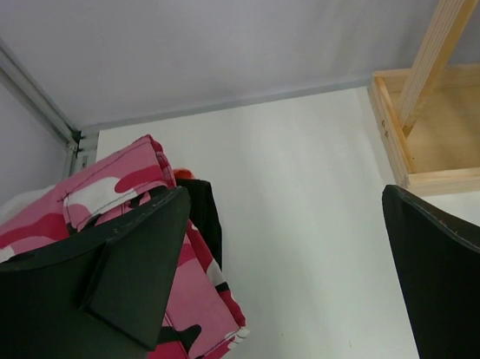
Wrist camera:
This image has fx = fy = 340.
- What lateral correction lines the TCP up with the pink trousers near column 113, row 194?
[1] left by 6.4 inches
[2] right by 6.4 inches
- [1]
- how far ahead of the gripper tips is the pink trousers near column 113, row 194 along its axis
[1] 0.8 inches
[2] 3.6 inches
[3] 1.7 inches
- [2]
